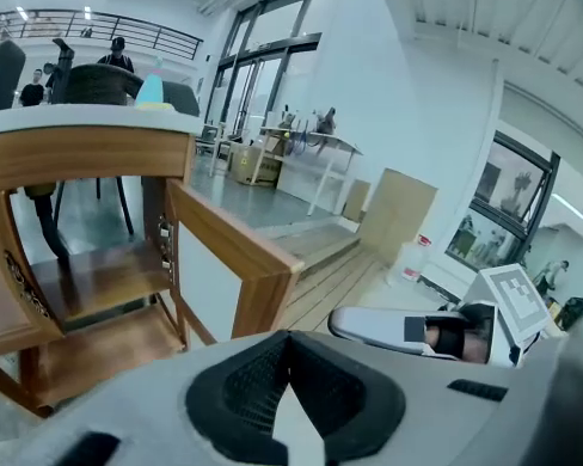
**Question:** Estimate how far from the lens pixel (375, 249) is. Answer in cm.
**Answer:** Roughly 200.9 cm from the viewpoint.

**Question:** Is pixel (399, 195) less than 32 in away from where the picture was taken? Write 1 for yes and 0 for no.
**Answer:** 0

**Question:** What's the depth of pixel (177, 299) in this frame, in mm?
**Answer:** It's roughly 358 mm from the lens.

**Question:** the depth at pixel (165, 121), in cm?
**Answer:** That's 21.0 cm.

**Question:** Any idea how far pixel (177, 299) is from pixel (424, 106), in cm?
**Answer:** Approximately 255.4 cm.

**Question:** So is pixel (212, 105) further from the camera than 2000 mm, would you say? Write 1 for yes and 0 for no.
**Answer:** 1

